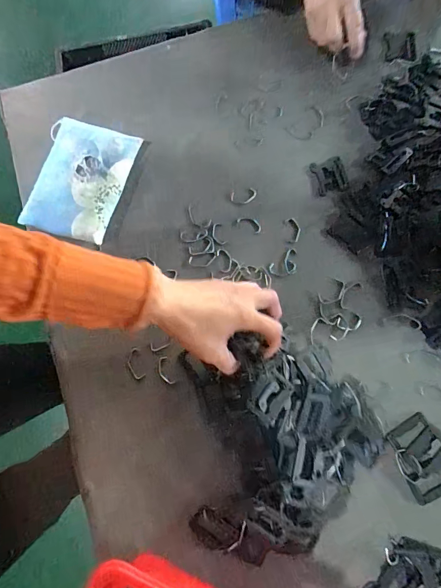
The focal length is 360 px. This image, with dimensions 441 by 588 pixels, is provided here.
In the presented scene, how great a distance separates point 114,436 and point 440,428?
387mm

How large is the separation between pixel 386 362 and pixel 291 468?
0.566ft

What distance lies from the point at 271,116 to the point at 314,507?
0.52 metres

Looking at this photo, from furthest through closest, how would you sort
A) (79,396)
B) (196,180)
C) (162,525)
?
(196,180) → (79,396) → (162,525)

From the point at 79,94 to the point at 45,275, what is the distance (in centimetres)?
40.9

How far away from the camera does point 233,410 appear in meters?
0.42

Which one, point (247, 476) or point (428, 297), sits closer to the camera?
point (247, 476)

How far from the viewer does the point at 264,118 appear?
0.53 m

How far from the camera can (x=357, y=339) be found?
0.45 metres

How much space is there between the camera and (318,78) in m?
0.55

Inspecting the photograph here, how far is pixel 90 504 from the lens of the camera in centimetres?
41.0

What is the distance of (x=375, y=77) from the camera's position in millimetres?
537

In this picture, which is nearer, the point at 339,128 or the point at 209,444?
the point at 209,444

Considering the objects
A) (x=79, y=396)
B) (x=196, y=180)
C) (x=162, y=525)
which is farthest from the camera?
(x=196, y=180)

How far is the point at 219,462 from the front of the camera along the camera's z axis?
41.4 centimetres

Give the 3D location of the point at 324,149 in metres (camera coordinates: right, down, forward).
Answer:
(0.149, -0.207, 0.513)

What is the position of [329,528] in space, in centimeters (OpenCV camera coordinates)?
(12.0, 25.7, 39.4)

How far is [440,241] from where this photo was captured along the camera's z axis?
0.45 m

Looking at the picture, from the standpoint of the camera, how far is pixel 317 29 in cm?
48.4

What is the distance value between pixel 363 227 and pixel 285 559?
40.4cm

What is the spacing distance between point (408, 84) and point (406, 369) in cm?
41.2

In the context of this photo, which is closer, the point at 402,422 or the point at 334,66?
the point at 402,422

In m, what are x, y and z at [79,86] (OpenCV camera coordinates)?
(-0.215, -0.316, 0.546)
